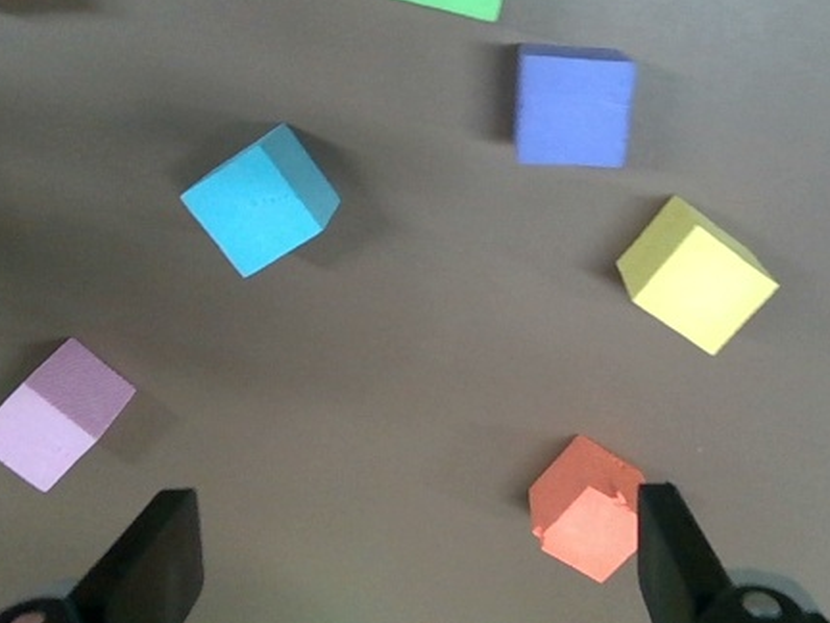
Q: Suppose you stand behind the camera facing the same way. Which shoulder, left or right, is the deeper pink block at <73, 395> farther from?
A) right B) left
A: A
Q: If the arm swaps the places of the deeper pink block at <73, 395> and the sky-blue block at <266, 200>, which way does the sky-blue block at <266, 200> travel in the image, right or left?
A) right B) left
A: B
